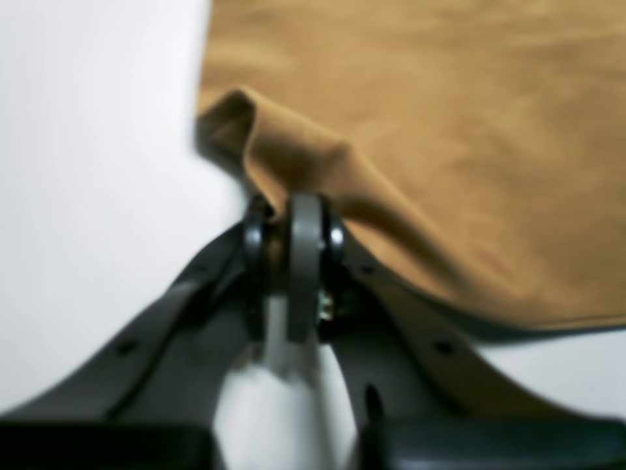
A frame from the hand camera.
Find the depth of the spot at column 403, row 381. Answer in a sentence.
The spot at column 403, row 381 sits 65 millimetres from the camera.
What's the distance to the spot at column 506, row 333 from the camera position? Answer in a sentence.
The distance from the camera to the spot at column 506, row 333 comes out to 128 millimetres.
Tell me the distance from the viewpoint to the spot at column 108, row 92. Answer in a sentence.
The spot at column 108, row 92 has a depth from the camera of 109 millimetres.
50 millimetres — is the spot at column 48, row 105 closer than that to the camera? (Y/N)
N.
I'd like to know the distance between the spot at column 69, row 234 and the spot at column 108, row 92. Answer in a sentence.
The segment joining the spot at column 69, row 234 and the spot at column 108, row 92 has a length of 46 millimetres.
